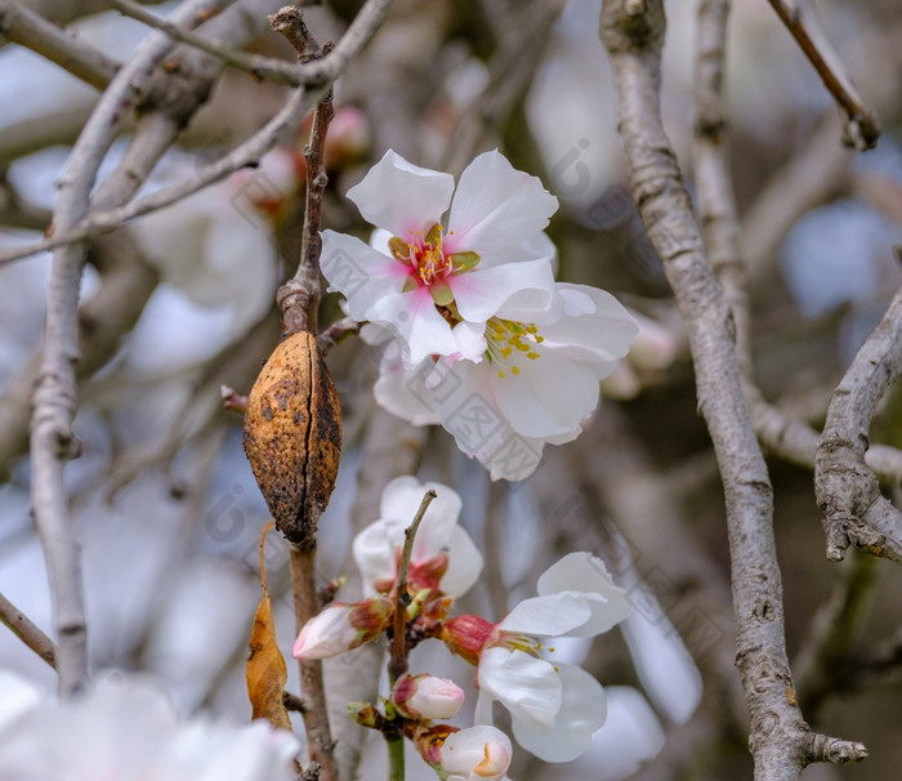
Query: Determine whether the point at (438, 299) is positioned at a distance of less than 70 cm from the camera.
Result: Yes
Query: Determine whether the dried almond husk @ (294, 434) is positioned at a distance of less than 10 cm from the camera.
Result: No
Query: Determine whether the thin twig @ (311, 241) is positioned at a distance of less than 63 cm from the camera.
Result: Yes
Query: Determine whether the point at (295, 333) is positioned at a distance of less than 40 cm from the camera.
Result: Yes
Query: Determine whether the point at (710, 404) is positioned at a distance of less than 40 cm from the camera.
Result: Yes
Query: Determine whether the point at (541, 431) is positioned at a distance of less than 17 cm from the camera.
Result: No
